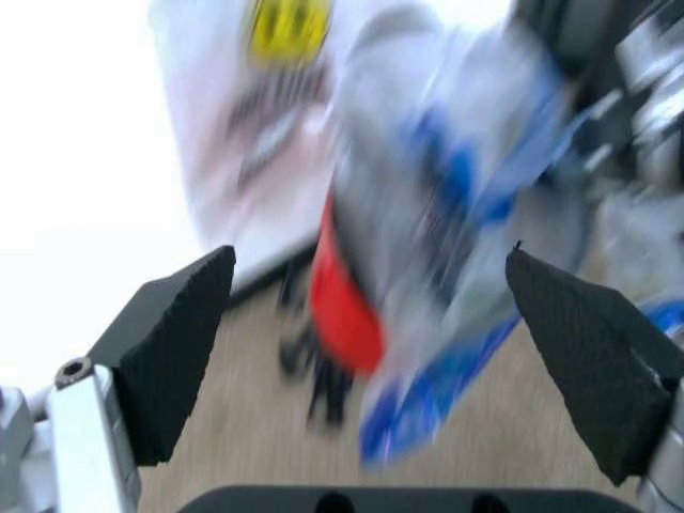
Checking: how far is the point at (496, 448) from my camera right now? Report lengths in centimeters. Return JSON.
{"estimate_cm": 51.9}

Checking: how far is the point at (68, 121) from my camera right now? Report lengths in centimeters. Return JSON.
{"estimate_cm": 36.7}

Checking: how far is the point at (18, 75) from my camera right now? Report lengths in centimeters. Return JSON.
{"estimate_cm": 32.9}

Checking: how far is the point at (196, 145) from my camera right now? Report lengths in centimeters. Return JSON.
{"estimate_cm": 38.3}

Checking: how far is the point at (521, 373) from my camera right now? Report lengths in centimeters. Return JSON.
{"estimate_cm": 58.4}

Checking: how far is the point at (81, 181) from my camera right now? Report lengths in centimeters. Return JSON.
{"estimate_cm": 40.0}

